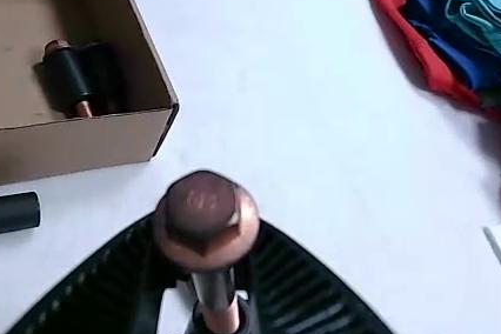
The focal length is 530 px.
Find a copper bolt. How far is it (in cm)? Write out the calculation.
Location: (205, 214)
Edge pixels: (155, 240), (241, 258)
Apparent span = √((241 - 155)² + (258 - 240)²) = 88 px
True span ≈ 1.8 cm
Distance from the camera = focal length · true span / apparent span = 530 · 1.8 / 88 = 10.8 cm
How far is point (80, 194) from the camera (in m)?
0.293
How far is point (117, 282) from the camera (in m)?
0.100
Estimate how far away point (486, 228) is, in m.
0.398
